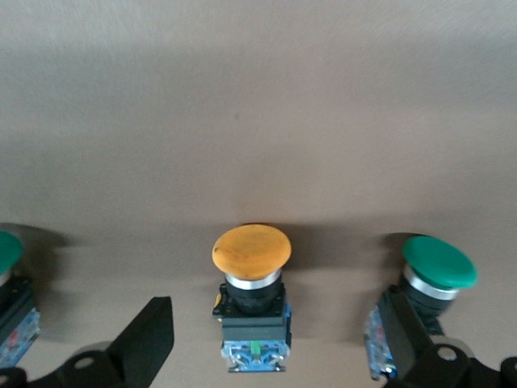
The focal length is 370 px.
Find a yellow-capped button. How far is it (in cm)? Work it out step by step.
Location: (248, 251)
Edge pixels: (212, 252), (291, 252)
Apparent size = 291 - 212 = 79 px
Physical size ≈ 3.9 cm
Depth = focal length × physical size / apparent size = 370 × 3.9 / 79 = 18.3 cm
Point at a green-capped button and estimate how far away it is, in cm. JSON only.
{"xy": [435, 260], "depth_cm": 18.6}
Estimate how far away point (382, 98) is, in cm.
17.7
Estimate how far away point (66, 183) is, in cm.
19.0
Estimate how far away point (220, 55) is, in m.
0.169
